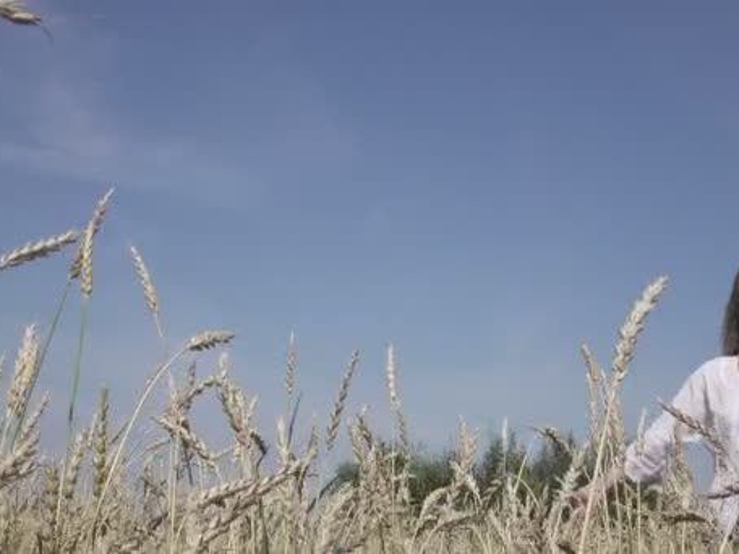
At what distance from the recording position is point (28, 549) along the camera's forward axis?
3.06 m

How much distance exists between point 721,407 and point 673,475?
3.15 m

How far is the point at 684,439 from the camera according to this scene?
3.24 meters

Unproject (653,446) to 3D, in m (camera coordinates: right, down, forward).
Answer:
(1.45, 0.86, 5.17)

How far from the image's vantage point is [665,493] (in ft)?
10.5

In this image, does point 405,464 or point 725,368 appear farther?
point 725,368

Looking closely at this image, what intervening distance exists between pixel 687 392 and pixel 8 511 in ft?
13.2

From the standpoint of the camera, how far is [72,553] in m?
2.10

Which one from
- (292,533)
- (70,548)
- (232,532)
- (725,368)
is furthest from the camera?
(725,368)

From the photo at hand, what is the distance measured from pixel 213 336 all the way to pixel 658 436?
349 cm

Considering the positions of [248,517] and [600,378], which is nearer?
[600,378]

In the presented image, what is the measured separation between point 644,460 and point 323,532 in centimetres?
439

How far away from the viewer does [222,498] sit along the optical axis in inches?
53.1

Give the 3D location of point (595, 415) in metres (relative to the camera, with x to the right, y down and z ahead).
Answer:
(0.47, 0.29, 2.12)

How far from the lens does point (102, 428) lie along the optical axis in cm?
163

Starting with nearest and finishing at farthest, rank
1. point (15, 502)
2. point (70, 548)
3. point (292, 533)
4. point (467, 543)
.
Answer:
point (292, 533) → point (70, 548) → point (15, 502) → point (467, 543)

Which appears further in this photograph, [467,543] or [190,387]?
[467,543]

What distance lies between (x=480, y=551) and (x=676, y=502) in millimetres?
1047

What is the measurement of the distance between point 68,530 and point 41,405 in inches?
11.7

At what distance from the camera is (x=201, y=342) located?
2291 mm

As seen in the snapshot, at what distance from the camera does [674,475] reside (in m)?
2.78

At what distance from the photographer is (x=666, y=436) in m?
5.09

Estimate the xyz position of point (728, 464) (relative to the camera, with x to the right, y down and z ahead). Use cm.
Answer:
(98, 51, 275)
